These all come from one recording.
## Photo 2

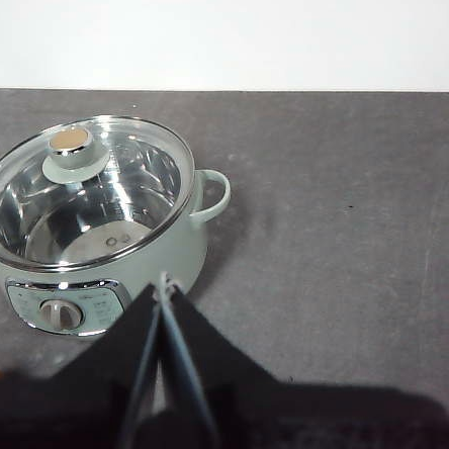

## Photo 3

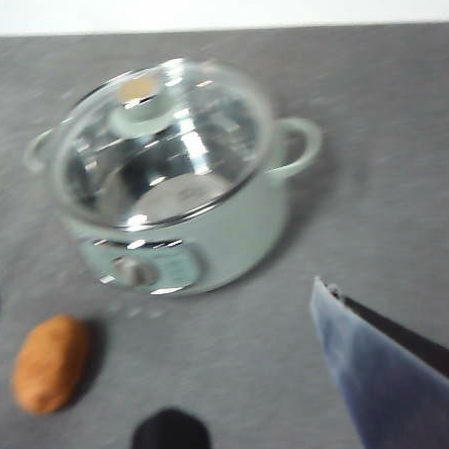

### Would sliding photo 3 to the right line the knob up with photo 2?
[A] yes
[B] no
B

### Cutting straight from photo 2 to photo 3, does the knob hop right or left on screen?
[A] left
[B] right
B

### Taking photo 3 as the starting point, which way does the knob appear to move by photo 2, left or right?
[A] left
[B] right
A

